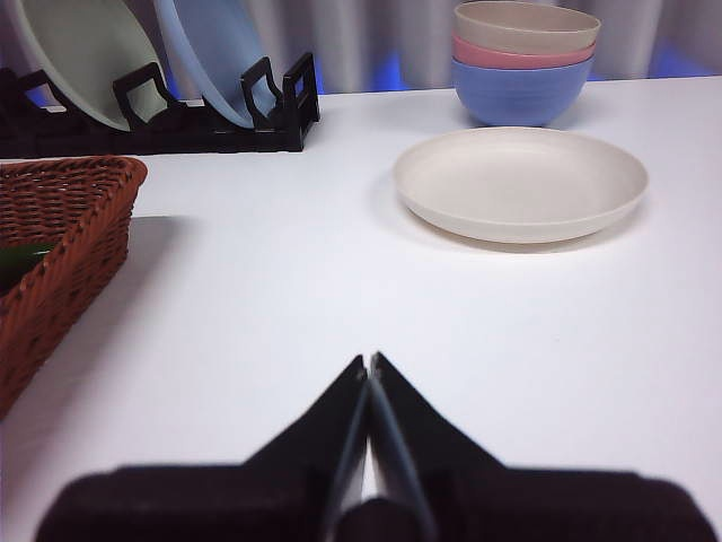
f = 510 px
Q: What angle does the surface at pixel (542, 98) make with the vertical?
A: roughly 21 degrees
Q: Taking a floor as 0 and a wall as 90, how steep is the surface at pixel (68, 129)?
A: roughly 5 degrees
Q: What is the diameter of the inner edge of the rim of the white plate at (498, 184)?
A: roughly 19 centimetres
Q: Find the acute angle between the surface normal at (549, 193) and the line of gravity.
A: roughly 3 degrees
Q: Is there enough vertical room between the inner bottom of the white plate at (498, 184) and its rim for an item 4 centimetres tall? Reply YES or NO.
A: NO
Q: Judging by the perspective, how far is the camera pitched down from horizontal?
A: roughly 34 degrees
